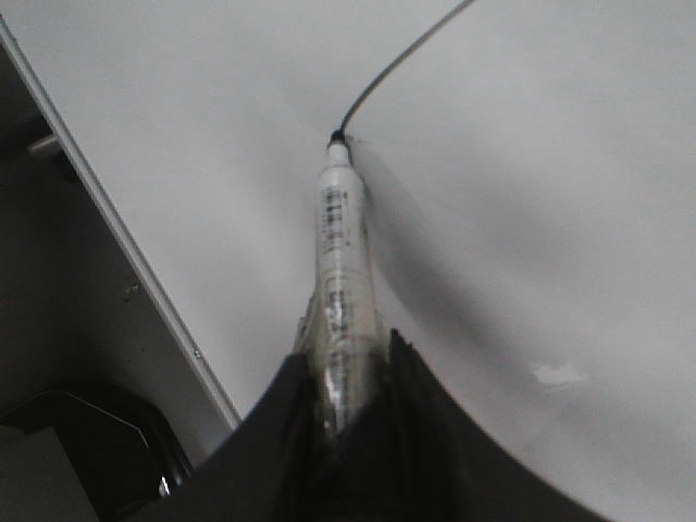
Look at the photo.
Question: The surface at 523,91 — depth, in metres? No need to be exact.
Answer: It's about 0.16 metres away.

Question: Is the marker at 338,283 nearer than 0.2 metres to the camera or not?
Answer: Yes

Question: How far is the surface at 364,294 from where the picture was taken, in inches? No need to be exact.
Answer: Roughly 5 inches.

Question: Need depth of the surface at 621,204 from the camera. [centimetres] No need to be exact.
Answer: Approximately 15 centimetres.

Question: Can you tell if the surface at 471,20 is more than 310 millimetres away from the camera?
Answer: No

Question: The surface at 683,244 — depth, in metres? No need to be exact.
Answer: That's 0.14 metres.

